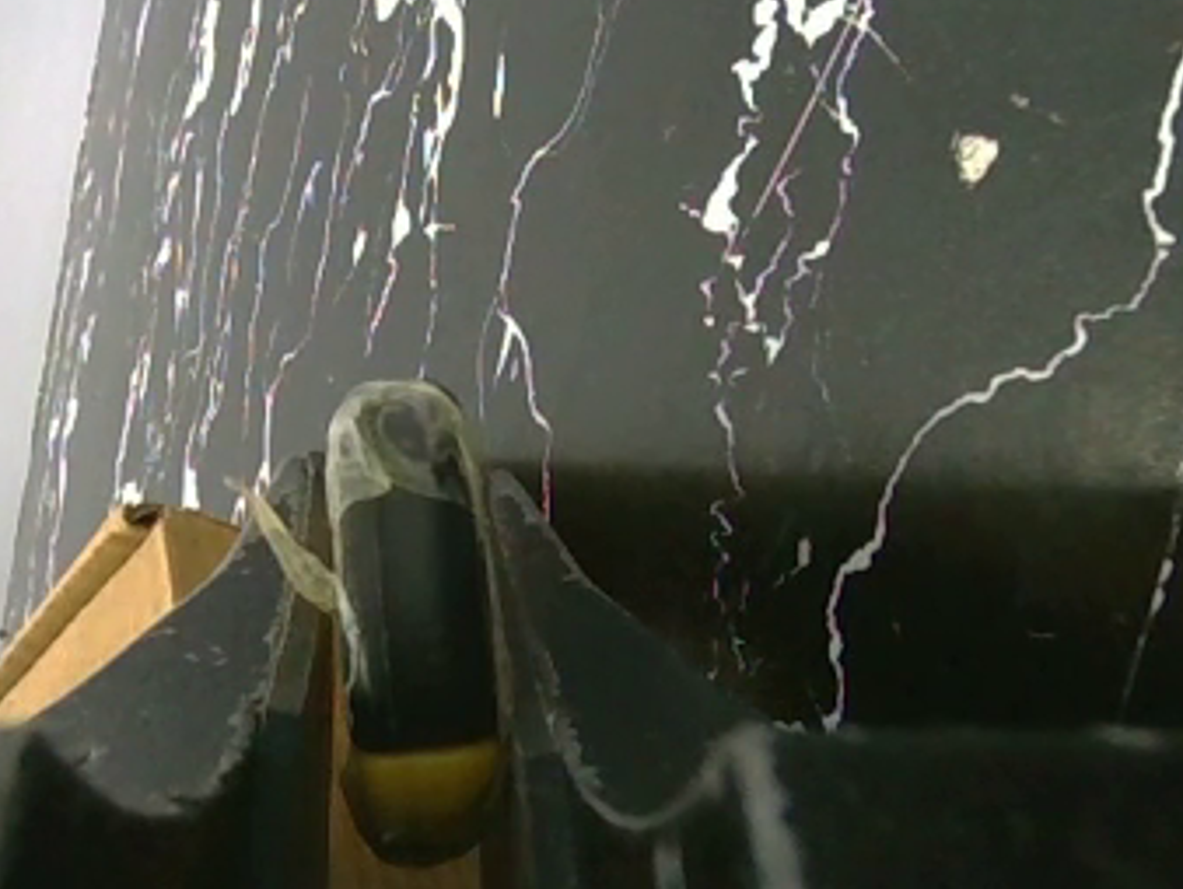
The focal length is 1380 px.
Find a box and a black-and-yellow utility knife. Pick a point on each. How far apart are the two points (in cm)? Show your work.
Box: at (113, 589), depth ≈ 18.5 cm
Black-and-yellow utility knife: at (418, 642), depth ≈ 10.3 cm
Gap in the image plane ≈ 4.3 cm
Depth gap = 18.5 − 10.3 = 8.2 cm
Distance = √(gap in the image plane² + depth gap²) = √(4.3² + 8.2²) = 9.3 cm
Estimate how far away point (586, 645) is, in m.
0.094
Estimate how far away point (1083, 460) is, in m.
0.102
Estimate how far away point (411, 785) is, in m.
0.101
